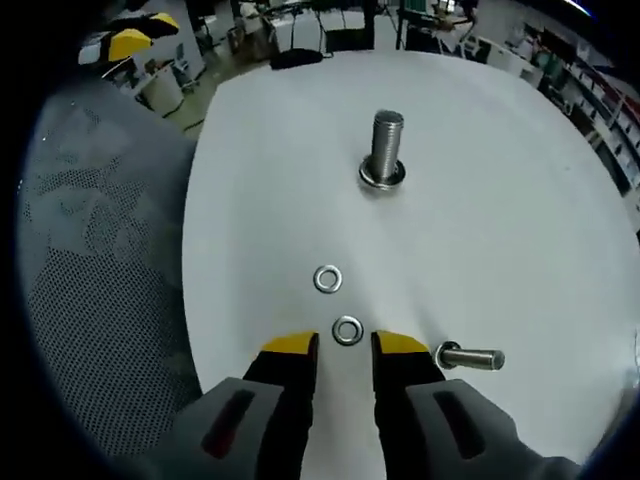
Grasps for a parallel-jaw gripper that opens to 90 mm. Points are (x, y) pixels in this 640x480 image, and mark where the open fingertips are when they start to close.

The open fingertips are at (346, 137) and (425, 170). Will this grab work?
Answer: Yes

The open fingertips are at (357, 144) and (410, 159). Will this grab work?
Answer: Yes

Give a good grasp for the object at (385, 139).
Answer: [[355, 148], [412, 157]]

